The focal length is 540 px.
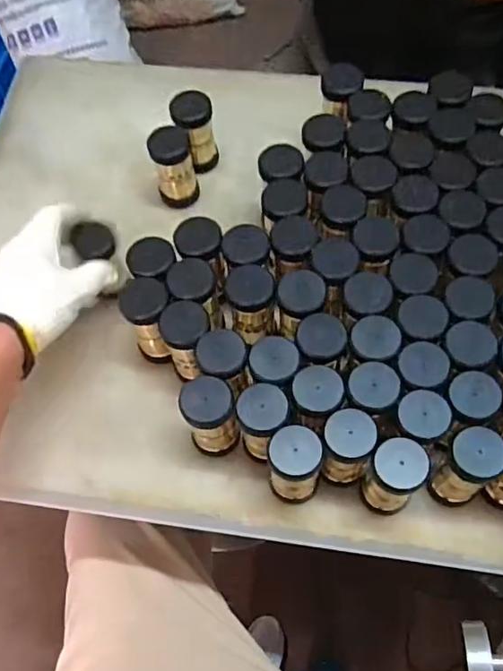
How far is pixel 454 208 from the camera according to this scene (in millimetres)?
533

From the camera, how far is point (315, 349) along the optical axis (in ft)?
1.529

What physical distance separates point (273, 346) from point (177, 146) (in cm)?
28.1

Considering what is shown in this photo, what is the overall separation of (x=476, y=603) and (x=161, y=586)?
0.816 metres

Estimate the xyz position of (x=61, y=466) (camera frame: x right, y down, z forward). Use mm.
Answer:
(-183, 129, 507)

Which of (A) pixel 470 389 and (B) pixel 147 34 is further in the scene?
(B) pixel 147 34

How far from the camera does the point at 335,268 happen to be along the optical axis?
20.37 inches

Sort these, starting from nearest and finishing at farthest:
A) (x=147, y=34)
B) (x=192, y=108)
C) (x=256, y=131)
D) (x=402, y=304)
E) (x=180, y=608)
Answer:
1. (x=402, y=304)
2. (x=180, y=608)
3. (x=192, y=108)
4. (x=256, y=131)
5. (x=147, y=34)

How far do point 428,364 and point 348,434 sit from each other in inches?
3.59

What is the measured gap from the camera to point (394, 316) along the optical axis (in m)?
0.477

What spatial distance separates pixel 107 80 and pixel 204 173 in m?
0.222

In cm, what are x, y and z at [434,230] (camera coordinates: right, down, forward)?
(17.1, -9.1, 52.2)

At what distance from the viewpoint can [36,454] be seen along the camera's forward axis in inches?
20.02

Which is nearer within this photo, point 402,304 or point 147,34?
point 402,304

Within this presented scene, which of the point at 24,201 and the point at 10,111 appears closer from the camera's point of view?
the point at 24,201

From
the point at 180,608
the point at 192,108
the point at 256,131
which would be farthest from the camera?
the point at 256,131

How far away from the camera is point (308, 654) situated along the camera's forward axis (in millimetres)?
985

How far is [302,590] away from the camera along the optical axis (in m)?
1.029

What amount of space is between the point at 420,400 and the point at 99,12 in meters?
1.783

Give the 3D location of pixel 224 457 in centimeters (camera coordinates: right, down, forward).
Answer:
(-2.6, 12.0, 50.2)

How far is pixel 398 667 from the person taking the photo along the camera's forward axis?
98.3 centimetres

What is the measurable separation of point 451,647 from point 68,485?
3.076 ft

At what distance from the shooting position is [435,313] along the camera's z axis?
47.2cm
